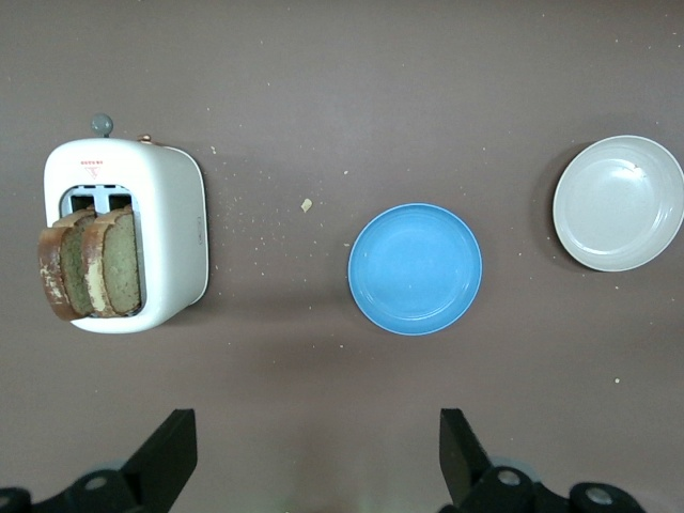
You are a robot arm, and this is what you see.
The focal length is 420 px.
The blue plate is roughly 19.7 cm across.
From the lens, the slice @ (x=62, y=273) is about 39.5 cm away.
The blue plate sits 62.7 cm from the camera.
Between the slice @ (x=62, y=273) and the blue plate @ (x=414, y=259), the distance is 44.2 cm.
